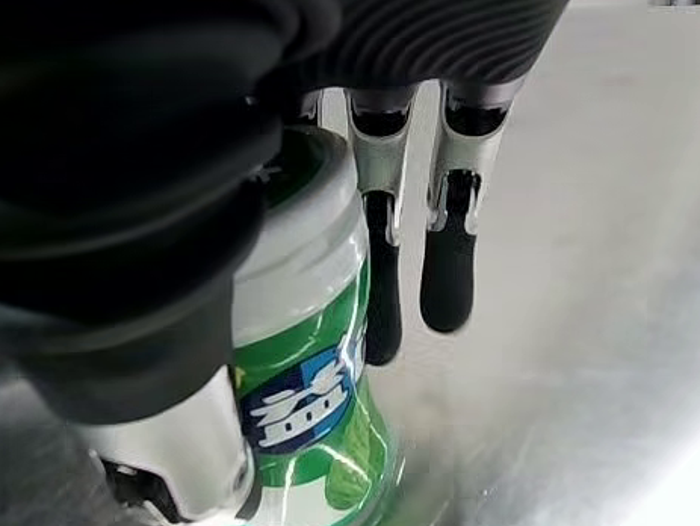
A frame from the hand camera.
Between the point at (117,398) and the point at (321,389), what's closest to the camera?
The point at (117,398)
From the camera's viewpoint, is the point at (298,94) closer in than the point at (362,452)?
Yes
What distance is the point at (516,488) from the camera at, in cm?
Approx. 13.7 cm
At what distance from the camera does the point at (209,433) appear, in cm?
Approx. 7.3 cm
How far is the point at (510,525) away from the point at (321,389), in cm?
Approx. 7.3 cm
